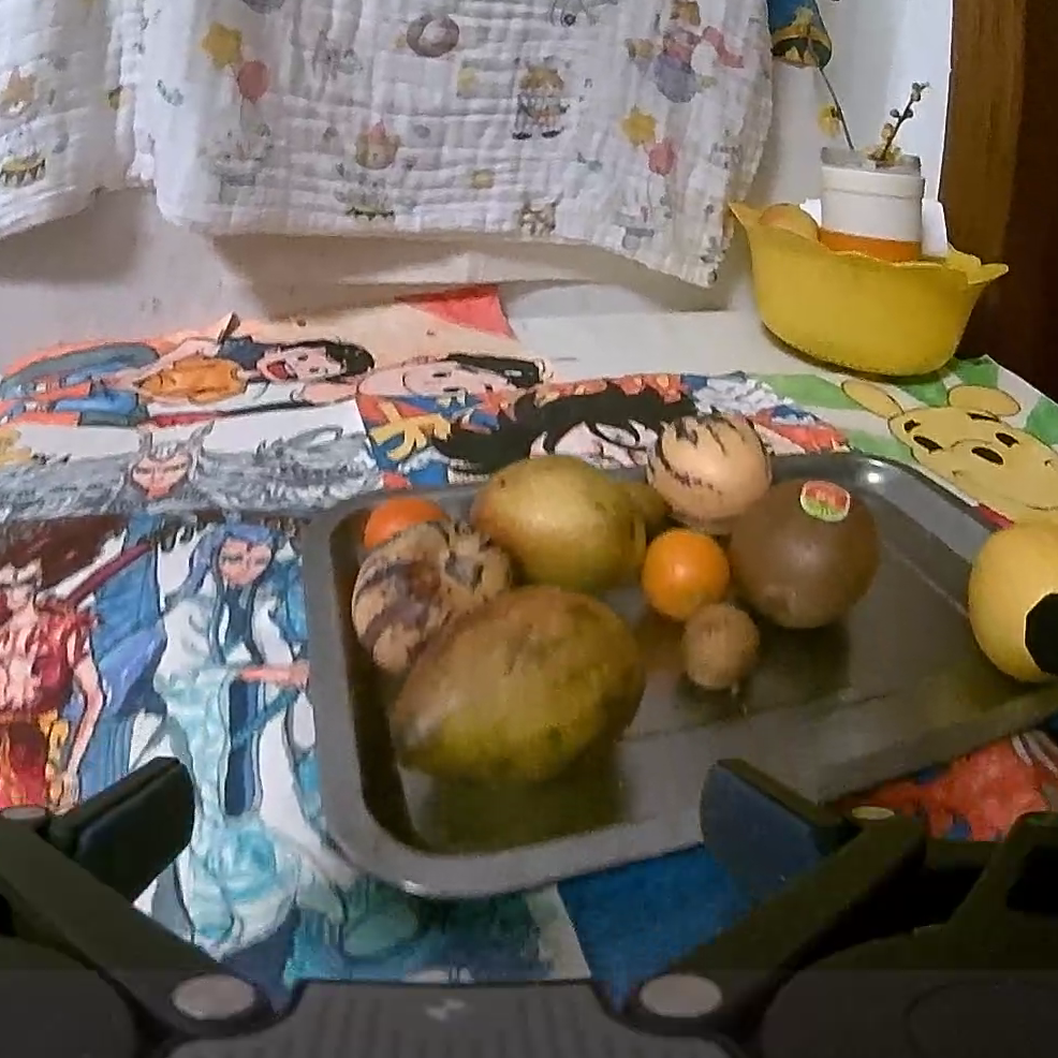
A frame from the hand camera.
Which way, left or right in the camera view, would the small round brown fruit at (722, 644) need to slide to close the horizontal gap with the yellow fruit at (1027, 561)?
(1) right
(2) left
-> 1
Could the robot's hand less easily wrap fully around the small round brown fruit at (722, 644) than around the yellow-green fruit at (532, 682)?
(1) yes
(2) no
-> 2
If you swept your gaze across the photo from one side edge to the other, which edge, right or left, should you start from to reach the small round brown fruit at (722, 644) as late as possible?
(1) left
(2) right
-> 1
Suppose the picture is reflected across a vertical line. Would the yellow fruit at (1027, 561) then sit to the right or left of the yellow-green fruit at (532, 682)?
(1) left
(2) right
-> 1
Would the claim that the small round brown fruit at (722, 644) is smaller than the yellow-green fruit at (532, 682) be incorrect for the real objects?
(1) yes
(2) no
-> 2
